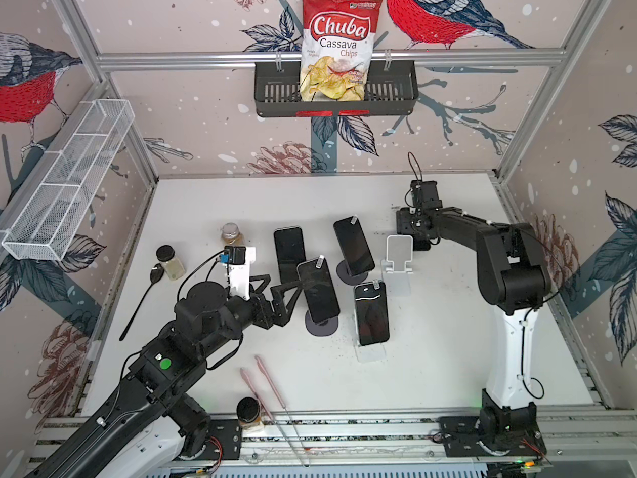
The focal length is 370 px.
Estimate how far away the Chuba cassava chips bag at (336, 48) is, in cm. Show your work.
Actual size: about 16.7 cm
Edges: (301, 45), (372, 52)
Size in pixels = sqrt((372 - 301)^2 + (52 - 45)^2) = 71 px
Distance from the camera = focal length * actual size / size in pixels = 370 * 16.7 / 71 = 87.0 cm
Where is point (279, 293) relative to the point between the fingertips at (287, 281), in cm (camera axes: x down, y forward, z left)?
-0.1, -10.1, 0.7
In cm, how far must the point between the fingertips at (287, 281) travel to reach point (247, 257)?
11.4
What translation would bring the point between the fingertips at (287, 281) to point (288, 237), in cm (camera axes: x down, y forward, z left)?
-7.1, 17.8, 0.7
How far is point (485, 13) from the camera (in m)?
0.896
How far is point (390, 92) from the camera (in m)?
0.958
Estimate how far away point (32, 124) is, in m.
0.769
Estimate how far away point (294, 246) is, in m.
0.894
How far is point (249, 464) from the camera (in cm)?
72.3
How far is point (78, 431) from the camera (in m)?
0.465
